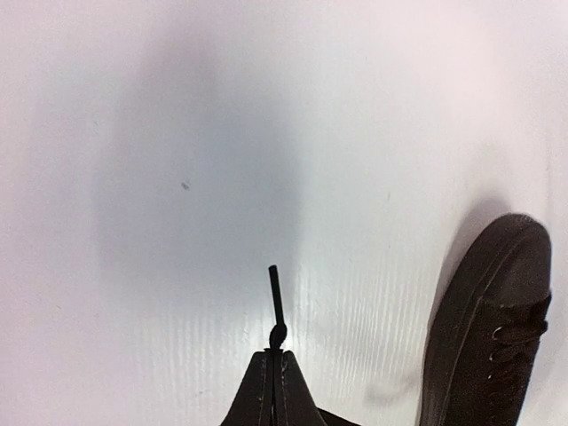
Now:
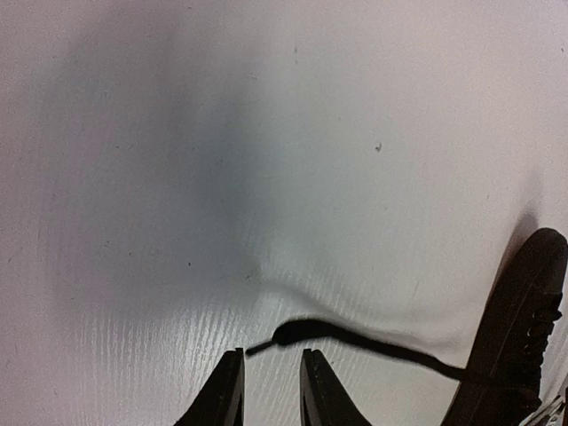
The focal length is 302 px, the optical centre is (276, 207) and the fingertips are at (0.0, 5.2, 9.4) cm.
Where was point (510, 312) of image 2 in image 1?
[454, 336]
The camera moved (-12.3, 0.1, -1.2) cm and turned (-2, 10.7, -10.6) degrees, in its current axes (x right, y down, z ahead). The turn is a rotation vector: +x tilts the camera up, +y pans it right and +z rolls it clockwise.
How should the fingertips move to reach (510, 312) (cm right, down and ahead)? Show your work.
Match in image 1: (454, 336)
Lens distortion: too large to triangulate
Depth ≈ 17.6 cm
Right of the camera ≈ 18.2 cm
Down from the camera ≈ 8.2 cm
From the fingertips = (right, down, depth) - fingertips = (18.2, 8.2, 17.6) - (0.0, 5.2, 9.4) = (18.2, 3.0, 8.2) cm
Between the fingers? no
